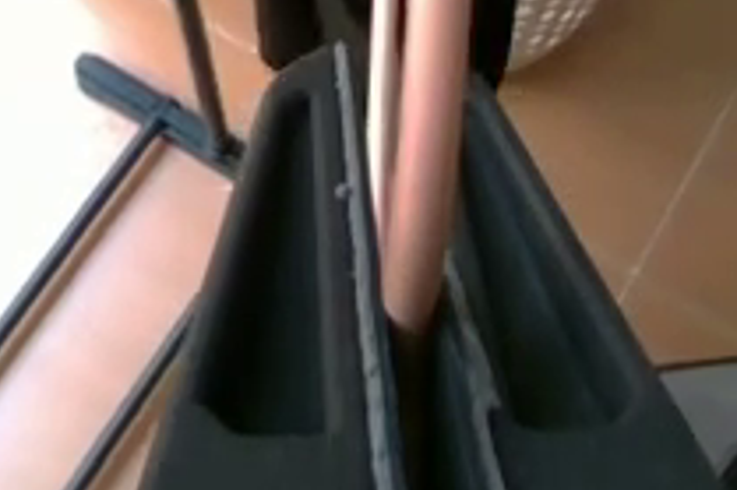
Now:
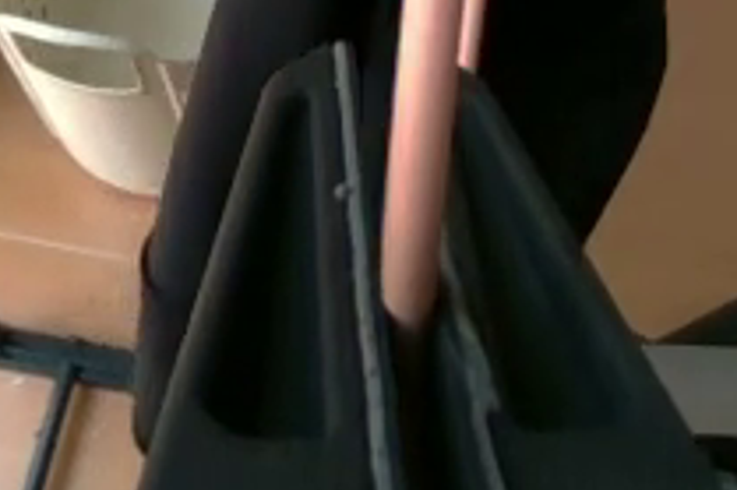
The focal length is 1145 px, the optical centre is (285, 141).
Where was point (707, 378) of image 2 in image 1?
out of view
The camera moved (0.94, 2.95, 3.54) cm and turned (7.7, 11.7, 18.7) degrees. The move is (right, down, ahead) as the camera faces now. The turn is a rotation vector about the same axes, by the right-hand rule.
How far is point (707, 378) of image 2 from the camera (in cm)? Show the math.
Match in image 1: out of view, so can't triangulate
Depth by eye ~ 97.0 cm
